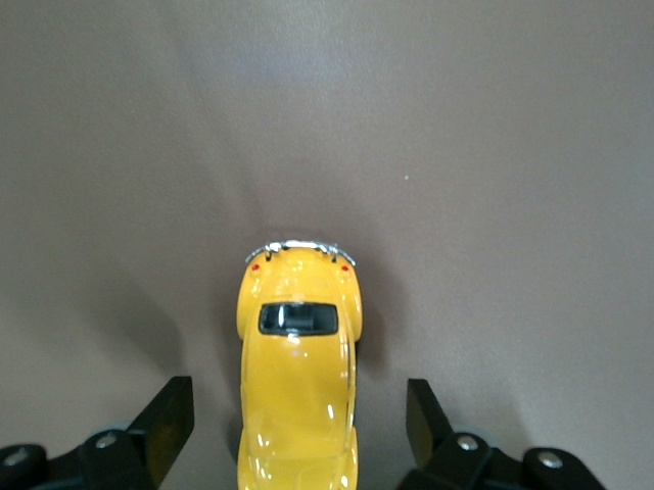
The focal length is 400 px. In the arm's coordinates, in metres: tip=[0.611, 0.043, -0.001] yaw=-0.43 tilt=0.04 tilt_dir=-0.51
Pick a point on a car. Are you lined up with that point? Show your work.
Car: pixel (297, 379)
Spot straight below the gripper: (303, 390)
Offset right in the image ≈ -0.001 m
Offset up in the image ≈ 0.018 m
Image right, in the arm's axes = (cos(yaw), sin(yaw)) = (cos(-0.43), sin(-0.43)) = (0.909, -0.417)
Image up, in the arm's axes = (-sin(yaw), cos(yaw)) = (0.417, 0.909)
Move = offset right · image right + offset up · image up = -0.001 · (0.909, -0.417) + 0.018 · (0.417, 0.909) = (0.007, 0.017) m
Target = tip + move = (0.611, 0.043) + (0.007, 0.017) = (0.618, 0.060) m
Distance to move = √(0.007² + 0.017²) = 0.018 m
Lined up (within 0.02 m)? 0.018 < 0.02, so yes
